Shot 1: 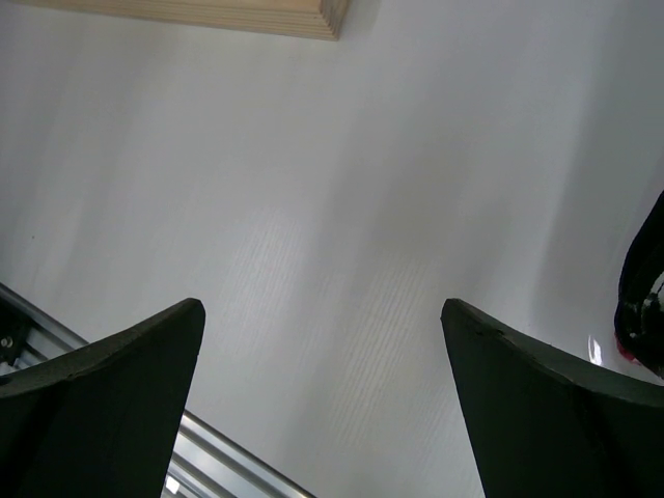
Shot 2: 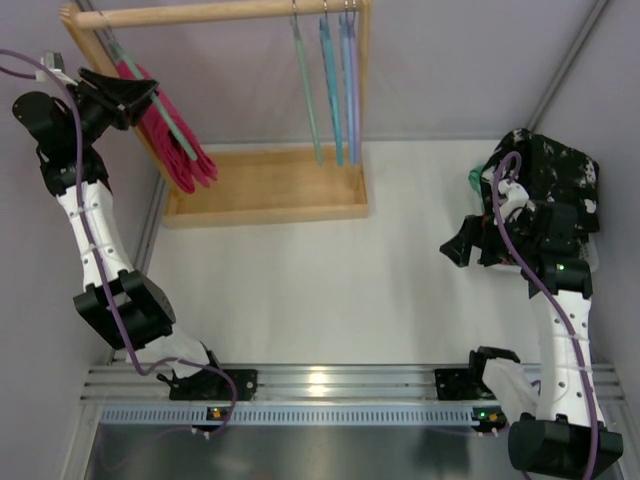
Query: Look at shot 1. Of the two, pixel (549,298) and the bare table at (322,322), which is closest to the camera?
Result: pixel (549,298)
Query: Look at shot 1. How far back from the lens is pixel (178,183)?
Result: roughly 45.6 cm
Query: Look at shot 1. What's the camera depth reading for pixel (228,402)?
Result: roughly 40.3 cm
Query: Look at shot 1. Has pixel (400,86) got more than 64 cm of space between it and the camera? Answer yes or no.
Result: no
